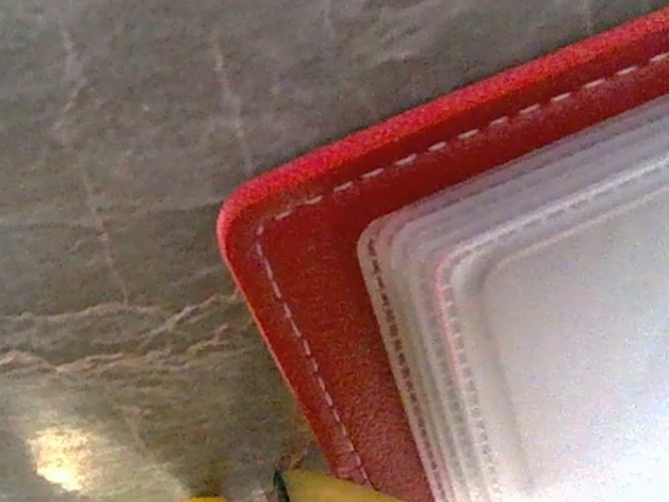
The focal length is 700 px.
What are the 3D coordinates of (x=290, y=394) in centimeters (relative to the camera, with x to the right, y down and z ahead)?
(-0.5, 1.7, 8.2)

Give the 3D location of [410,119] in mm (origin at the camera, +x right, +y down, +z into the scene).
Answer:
(7, -12, 65)

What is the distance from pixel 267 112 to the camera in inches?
2.41

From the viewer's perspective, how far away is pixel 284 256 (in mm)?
68

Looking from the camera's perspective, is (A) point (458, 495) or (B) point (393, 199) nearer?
(B) point (393, 199)

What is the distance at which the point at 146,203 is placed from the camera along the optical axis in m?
0.06

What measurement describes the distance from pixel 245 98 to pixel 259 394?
0.04 metres

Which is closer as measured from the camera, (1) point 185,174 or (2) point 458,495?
(1) point 185,174

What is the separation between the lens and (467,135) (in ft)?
0.22

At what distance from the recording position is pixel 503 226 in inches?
2.54

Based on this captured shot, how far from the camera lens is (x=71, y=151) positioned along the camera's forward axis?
0.06 meters

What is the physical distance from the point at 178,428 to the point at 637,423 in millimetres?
55

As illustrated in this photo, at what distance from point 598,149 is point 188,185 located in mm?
38

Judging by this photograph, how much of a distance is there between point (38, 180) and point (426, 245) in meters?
0.04

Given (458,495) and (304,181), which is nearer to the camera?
(304,181)

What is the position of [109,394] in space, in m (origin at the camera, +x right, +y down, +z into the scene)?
(-0.025, 0.016, 0.075)

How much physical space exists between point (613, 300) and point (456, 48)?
3.1cm

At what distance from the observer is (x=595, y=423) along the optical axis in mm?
84

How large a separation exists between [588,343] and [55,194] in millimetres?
55

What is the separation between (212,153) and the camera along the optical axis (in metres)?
0.06

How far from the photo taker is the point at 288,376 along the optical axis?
0.08m
